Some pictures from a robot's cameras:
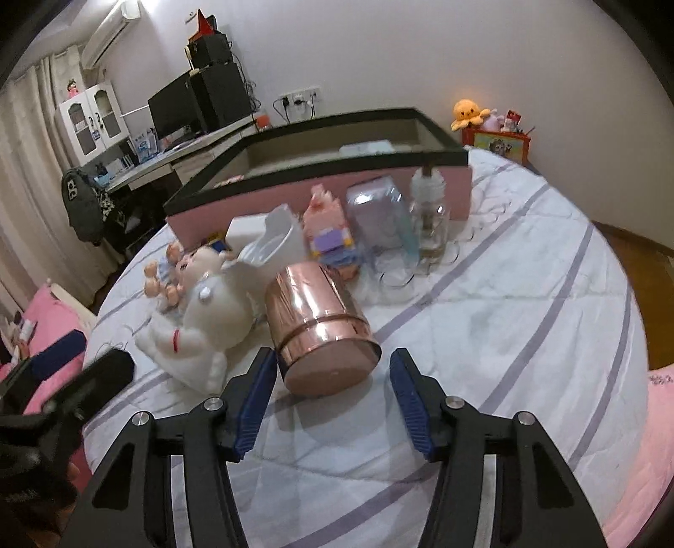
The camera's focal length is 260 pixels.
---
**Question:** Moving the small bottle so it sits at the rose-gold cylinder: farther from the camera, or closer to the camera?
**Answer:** Closer.

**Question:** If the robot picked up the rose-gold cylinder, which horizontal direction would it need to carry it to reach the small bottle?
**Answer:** Right.

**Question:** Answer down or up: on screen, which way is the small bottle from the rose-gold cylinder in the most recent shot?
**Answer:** Up.

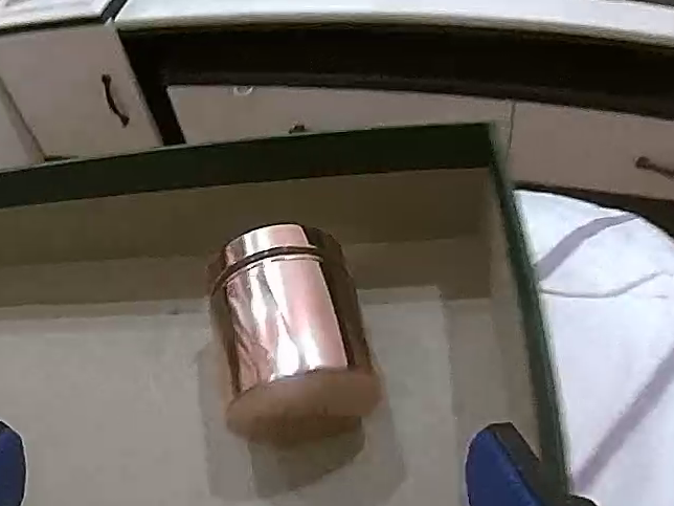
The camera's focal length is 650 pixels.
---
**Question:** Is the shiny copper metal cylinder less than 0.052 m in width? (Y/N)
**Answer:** Y.

